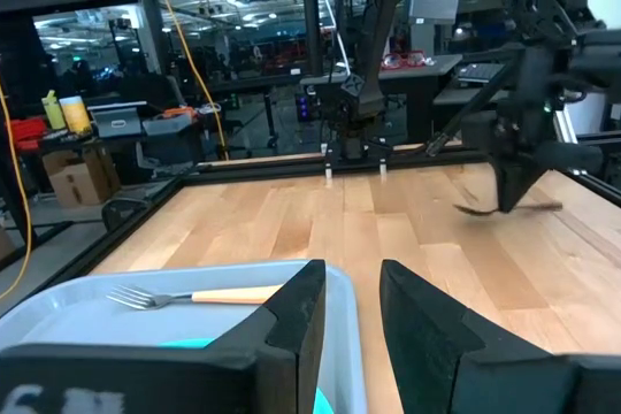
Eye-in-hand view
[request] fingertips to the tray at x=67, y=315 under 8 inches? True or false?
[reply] False
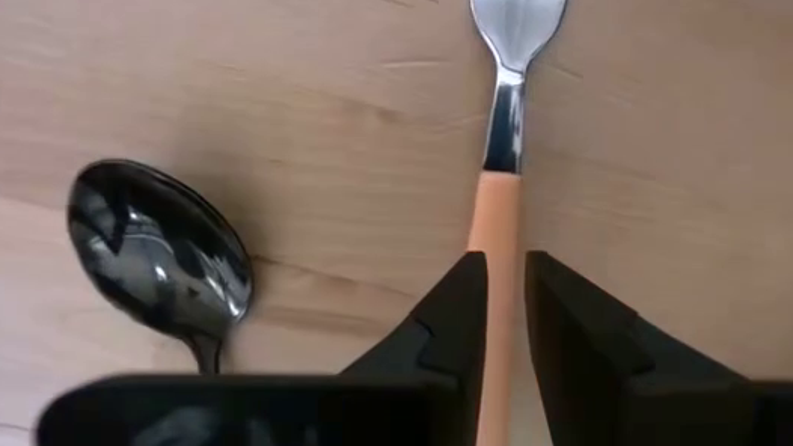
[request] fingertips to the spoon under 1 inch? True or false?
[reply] False
